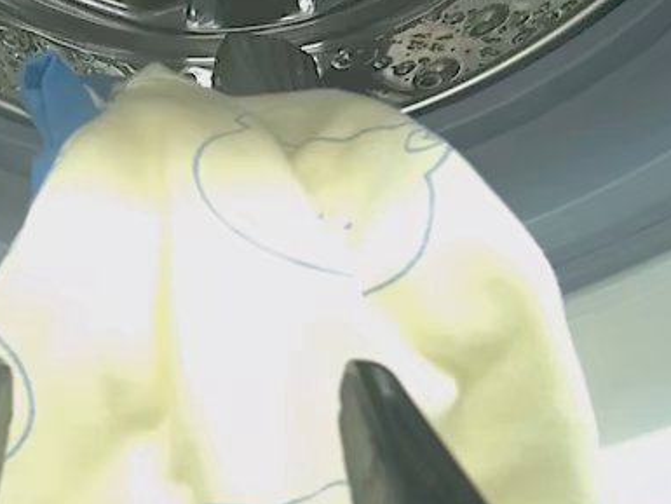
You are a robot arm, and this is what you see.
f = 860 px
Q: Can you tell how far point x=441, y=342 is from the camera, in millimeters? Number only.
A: 204
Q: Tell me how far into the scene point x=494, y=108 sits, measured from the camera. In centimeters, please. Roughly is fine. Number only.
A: 25
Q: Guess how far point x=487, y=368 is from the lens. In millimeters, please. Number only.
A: 209
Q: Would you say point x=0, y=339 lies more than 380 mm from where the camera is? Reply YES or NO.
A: NO
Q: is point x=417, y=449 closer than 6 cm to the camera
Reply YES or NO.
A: NO
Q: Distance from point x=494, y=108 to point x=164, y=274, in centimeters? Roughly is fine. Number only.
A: 11
